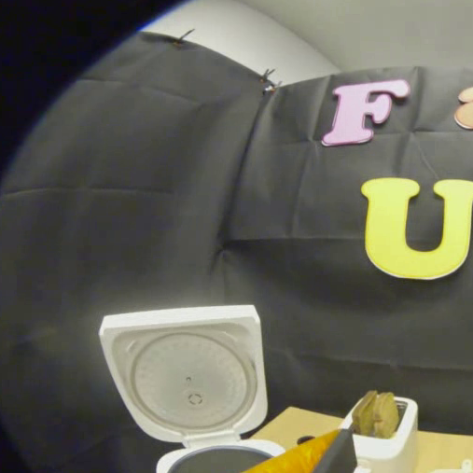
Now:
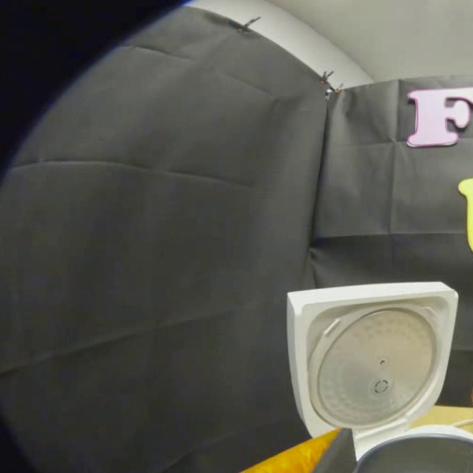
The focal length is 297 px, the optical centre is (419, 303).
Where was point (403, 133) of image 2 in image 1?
[320, 132]
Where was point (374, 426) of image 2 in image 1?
[200, 432]
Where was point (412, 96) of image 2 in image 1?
[337, 92]
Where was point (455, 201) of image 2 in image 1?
[357, 204]
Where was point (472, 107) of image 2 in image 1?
[395, 101]
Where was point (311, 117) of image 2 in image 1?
[240, 118]
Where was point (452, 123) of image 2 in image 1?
[369, 119]
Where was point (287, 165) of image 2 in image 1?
[205, 169]
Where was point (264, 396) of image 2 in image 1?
hidden
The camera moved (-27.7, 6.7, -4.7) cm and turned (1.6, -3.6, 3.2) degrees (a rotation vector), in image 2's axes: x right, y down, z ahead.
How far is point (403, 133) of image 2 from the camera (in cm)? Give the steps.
Match in image 1: (320, 132)
Lens distortion: too large to triangulate
Depth by eye ≈ 95.5 cm
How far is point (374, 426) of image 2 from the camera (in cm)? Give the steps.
Match in image 1: (200, 432)
Lens distortion: too large to triangulate
Depth by eye ≈ 43.9 cm
